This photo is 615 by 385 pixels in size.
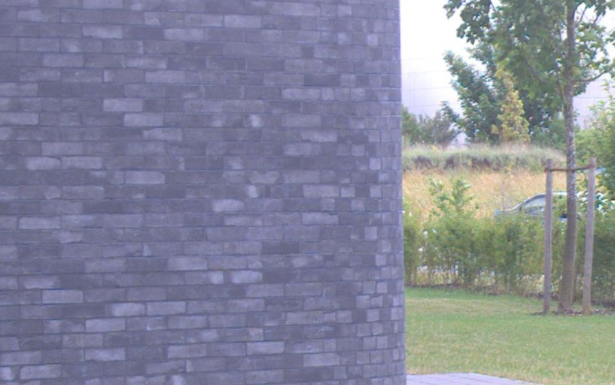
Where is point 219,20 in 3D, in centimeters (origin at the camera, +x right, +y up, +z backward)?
(-49, 96, -1460)

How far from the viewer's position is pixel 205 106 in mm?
14580

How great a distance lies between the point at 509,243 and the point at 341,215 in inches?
572

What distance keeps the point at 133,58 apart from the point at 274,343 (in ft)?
5.97

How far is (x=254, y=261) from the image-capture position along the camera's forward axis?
14724 mm

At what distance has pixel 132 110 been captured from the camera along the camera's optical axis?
14.4m

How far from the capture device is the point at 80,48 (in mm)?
14257

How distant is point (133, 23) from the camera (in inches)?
566

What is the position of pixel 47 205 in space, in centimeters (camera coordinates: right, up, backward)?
(-141, -7, -1413)

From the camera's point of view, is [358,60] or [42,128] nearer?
[42,128]

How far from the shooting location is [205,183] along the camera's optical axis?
14.7 metres

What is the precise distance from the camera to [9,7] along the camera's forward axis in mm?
14006

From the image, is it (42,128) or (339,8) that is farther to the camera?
(339,8)

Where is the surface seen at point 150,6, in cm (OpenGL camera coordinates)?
(-88, 103, -1444)

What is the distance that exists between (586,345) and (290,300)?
547 cm

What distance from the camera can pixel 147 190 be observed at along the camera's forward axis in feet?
47.3

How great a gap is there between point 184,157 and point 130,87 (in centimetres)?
50

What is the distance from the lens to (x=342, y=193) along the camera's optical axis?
592 inches

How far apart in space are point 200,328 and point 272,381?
1.80ft

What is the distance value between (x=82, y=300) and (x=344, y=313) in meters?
1.65
